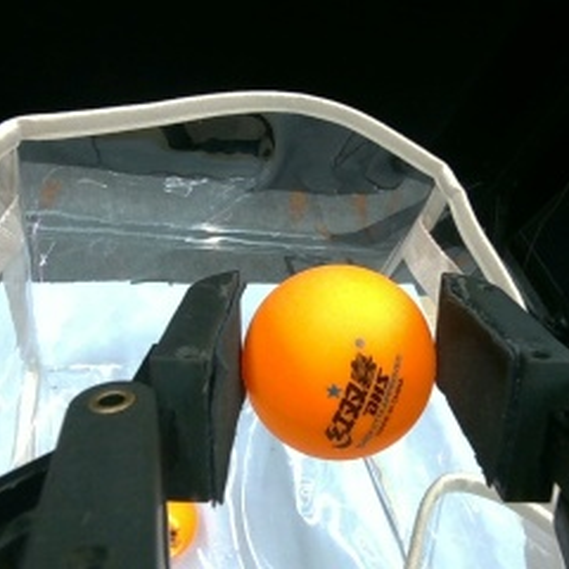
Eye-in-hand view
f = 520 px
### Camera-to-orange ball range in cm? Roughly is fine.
8

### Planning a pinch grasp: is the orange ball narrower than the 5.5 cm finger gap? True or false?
True

